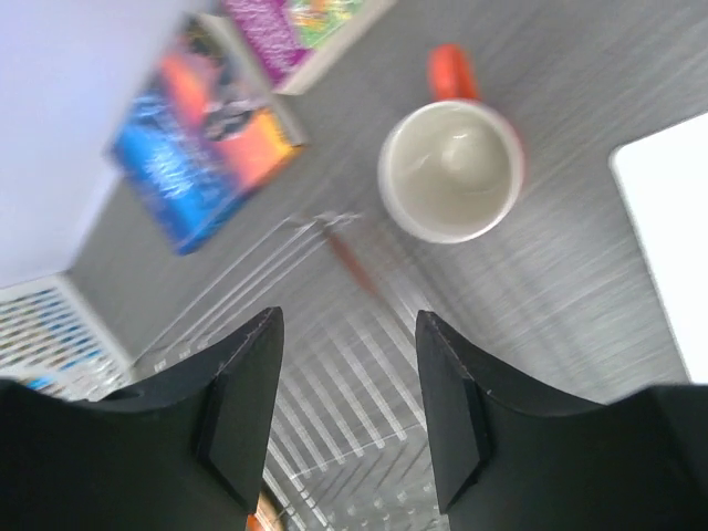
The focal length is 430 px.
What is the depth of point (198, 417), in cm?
6.8
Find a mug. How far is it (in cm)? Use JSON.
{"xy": [450, 163], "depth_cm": 28.3}
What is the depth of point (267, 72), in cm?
37.2
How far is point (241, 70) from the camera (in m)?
0.38
